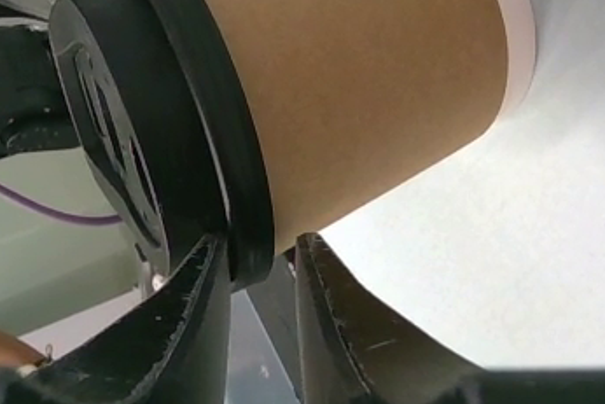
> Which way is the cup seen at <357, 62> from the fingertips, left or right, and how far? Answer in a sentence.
Laterally, the cup seen at <357, 62> lies away from the gripper tips by 1.9 centimetres to the right.
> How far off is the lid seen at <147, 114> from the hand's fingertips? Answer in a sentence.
Measured from the fingertips, the lid seen at <147, 114> is 4.2 centimetres away.
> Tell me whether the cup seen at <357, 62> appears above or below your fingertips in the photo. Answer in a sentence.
The cup seen at <357, 62> appears above the fingertips in the photo.
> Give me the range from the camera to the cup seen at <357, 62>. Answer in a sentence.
The range from the camera to the cup seen at <357, 62> is 13.3 centimetres.
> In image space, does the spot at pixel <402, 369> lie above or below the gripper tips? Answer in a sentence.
The spot at pixel <402, 369> appears below the gripper tips in the shot.
